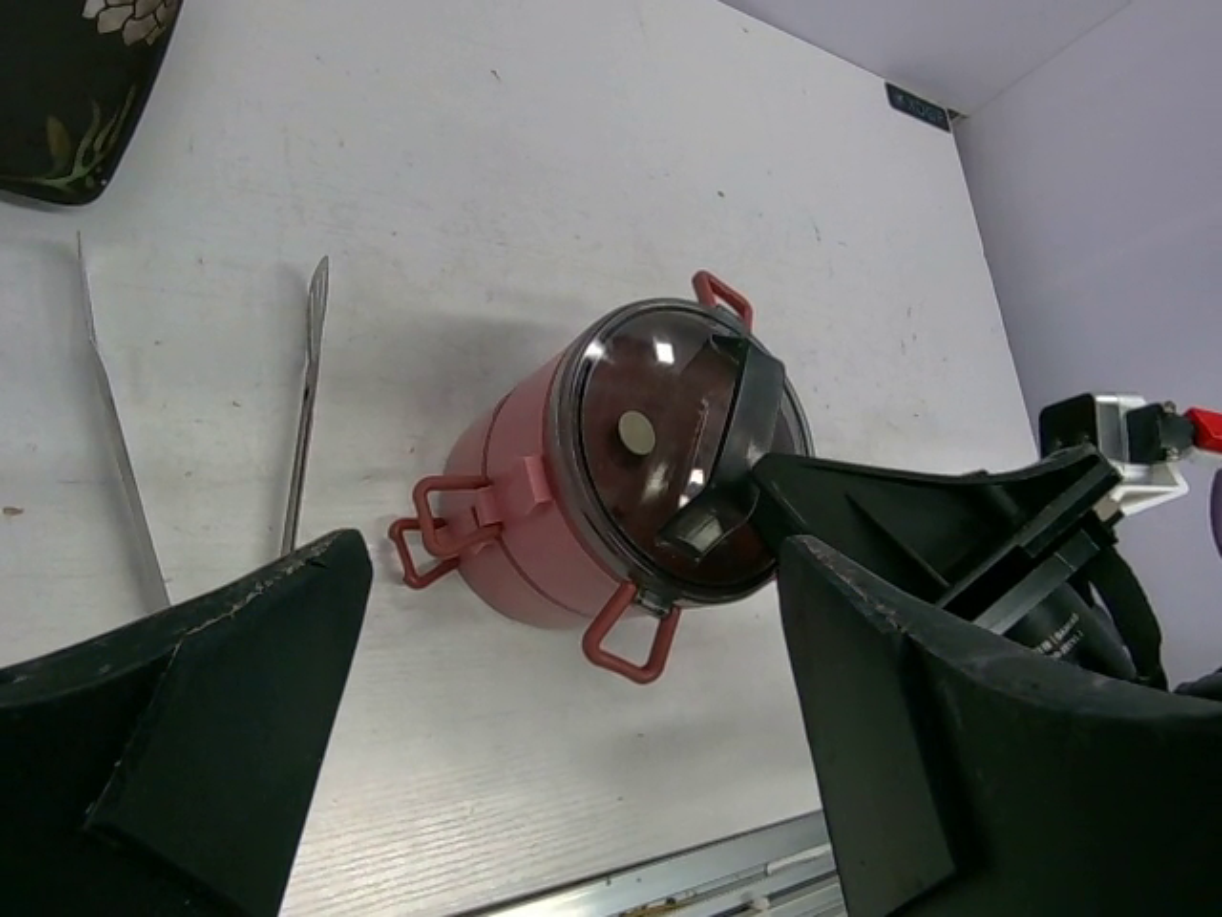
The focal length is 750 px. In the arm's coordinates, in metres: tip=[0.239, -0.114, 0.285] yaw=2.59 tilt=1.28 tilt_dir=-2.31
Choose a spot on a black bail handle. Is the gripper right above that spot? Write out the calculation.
Black bail handle: at (755, 425)
Spot straight below the gripper: (294, 657)
Error right in the picture ~ 0.134 m
Error up in the picture ~ 0.086 m
Picture right, in the arm's axes = (cos(yaw), sin(yaw)) = (cos(2.59), sin(2.59)) = (-0.852, 0.524)
Picture up, in the arm's axes = (-sin(yaw), cos(yaw)) = (-0.524, -0.852)
Move = error right * picture right + error up * picture up = 0.134 * (-0.852, 0.524) + 0.086 * (-0.524, -0.852) = (-0.159, -0.003) m
Goal = tip + move = (0.239, -0.114) + (-0.159, -0.003) = (0.080, -0.117) m
Length of the move = sqrt((-0.159)**2 + (-0.003)**2) = 0.159 m
Lined up (within 0.02 m)? 0.159 >= 0.02, so no
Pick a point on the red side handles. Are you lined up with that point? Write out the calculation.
Red side handles: at (430, 535)
Spot straight below the gripper: (294, 657)
Error right in the picture ~ 0.041 m
Error up in the picture ~ 0.052 m
Picture right, in the arm's axes = (cos(yaw), sin(yaw)) = (cos(2.59), sin(2.59)) = (-0.852, 0.524)
Picture up, in the arm's axes = (-sin(yaw), cos(yaw)) = (-0.524, -0.852)
Move = error right * picture right + error up * picture up = 0.041 * (-0.852, 0.524) + 0.052 * (-0.524, -0.852) = (-0.062, -0.023) m
Goal = tip + move = (0.239, -0.114) + (-0.062, -0.023) = (0.177, -0.137) m
Length of the move = sqrt((-0.062)**2 + (-0.023)**2) = 0.066 m
Lined up (within 0.02 m)? 0.066 >= 0.02, so no
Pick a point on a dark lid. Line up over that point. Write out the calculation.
Dark lid: at (640, 449)
Spot straight below the gripper: (294, 657)
Error right in the picture ~ 0.110 m
Error up in the picture ~ 0.085 m
Picture right, in the arm's axes = (cos(yaw), sin(yaw)) = (cos(2.59), sin(2.59)) = (-0.852, 0.524)
Picture up, in the arm's axes = (-sin(yaw), cos(yaw)) = (-0.524, -0.852)
Move = error right * picture right + error up * picture up = 0.110 * (-0.852, 0.524) + 0.085 * (-0.524, -0.852) = (-0.138, -0.015) m
Goal = tip + move = (0.239, -0.114) + (-0.138, -0.015) = (0.101, -0.129) m
Length of the move = sqrt((-0.138)**2 + (-0.015)**2) = 0.139 m
Lined up already (within 0.02 m)? 0.139 >= 0.02, so no
